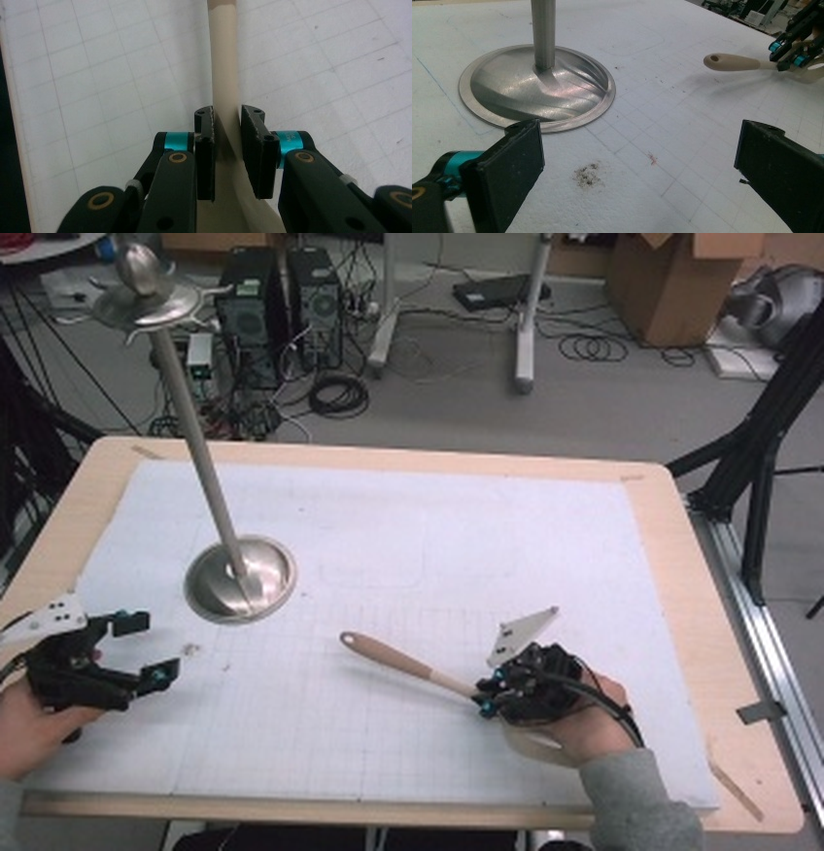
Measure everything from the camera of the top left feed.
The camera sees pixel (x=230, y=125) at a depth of 9.8 cm.
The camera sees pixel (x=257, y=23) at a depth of 14.0 cm.
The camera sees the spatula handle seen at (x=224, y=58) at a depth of 10.7 cm.
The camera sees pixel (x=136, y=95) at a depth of 12.8 cm.
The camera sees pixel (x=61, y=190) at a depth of 11.5 cm.
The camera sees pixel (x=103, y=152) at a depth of 12.0 cm.
